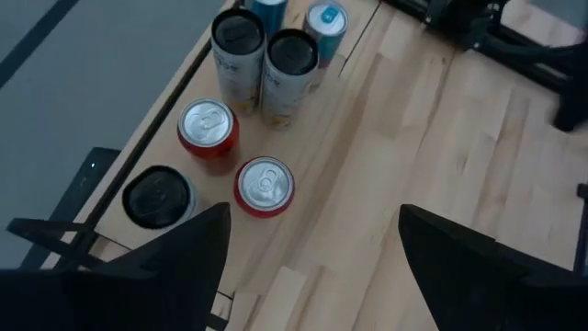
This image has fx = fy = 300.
1. Measure the width of the red canned beverage at x=264, y=178 from the image. No need to be exact. Don't use digits.
Six centimetres.
2. Let me know the depth of the red canned beverage at x=264, y=178. No need to be exact. Don't use digits.
Thirty centimetres.
